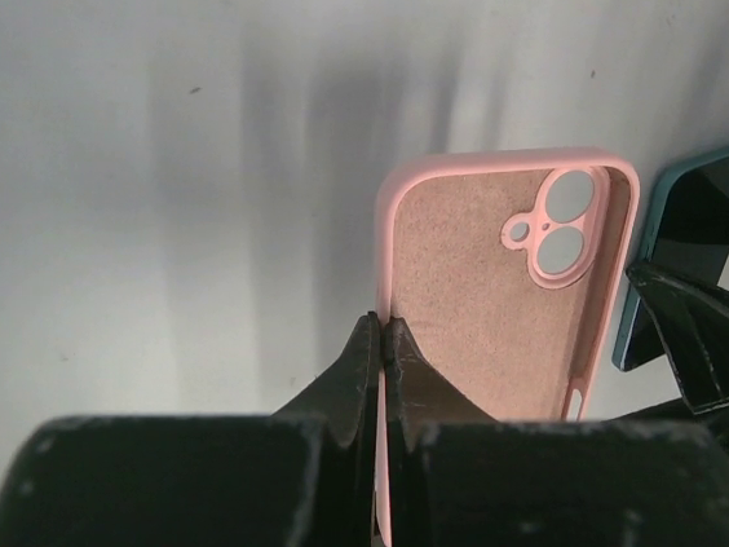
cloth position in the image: No cloth in view
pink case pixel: (487, 291)
